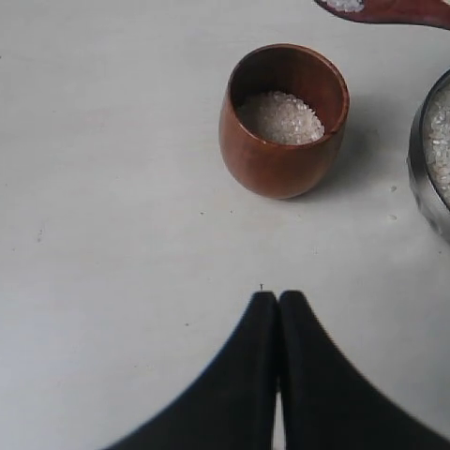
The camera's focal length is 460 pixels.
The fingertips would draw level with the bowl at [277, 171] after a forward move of 0.15 m.
